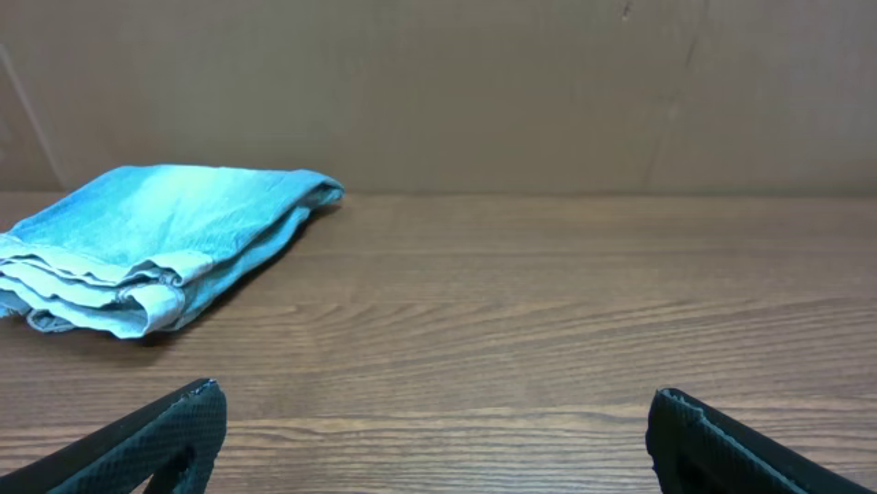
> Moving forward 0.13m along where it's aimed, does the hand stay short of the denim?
yes
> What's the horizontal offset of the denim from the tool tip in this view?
0.275m to the left
